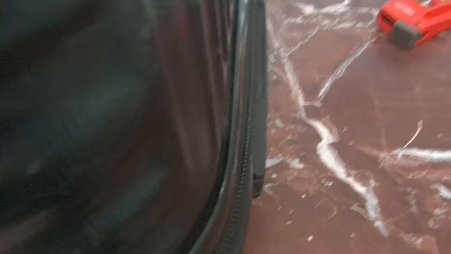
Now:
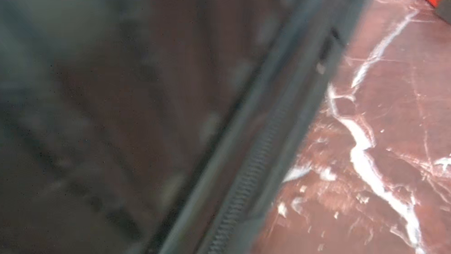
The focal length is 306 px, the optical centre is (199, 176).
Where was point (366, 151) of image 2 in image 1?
[331, 145]
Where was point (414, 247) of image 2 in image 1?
[373, 221]
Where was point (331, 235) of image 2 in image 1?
[299, 212]
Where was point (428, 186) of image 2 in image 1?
[385, 172]
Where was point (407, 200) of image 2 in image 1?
[367, 183]
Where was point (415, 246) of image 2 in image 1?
[374, 220]
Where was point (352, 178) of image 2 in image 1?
[318, 166]
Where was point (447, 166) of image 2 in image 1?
[401, 155]
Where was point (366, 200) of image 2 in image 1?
[330, 183]
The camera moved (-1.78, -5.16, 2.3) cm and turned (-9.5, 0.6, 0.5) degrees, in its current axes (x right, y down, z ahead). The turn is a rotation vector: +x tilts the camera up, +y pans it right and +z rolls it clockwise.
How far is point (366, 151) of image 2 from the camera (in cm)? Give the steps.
In image 1: (331, 145)
Lens distortion: small
Without the rotation = (331, 145) rotated by (9.5, -0.6, -0.5) degrees = (331, 91)
Disparity in y = 91 - 151 = -60 px
Pixels from centre = 91 - 176 = -85 px
Depth = (focal length × move down - pixels from centre × move ahead) / disparity = (306 × (-5.16) - (-85) × 2.3) / (-60) = (-1578.96 - (-195.5)) / (-60) = -1383.46 / (-60) = 23.1 cm
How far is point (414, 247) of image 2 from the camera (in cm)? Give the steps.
In image 1: (373, 221)
Lens distortion: small
Without the rotation = (373, 221) rotated by (9.5, -0.6, -0.5) degrees = (367, 168)
Disparity in y = 168 - 247 = -79 px
Pixels from centre = 168 - 176 = -8 px
Depth = (focal length × move down - pixels from centre × move ahead) / disparity = (306 × (-5.16) - (-8) × 2.3) / (-79) = (-1578.96 - (-18.4)) / (-79) = -1560.56 / (-79) = 19.8 cm
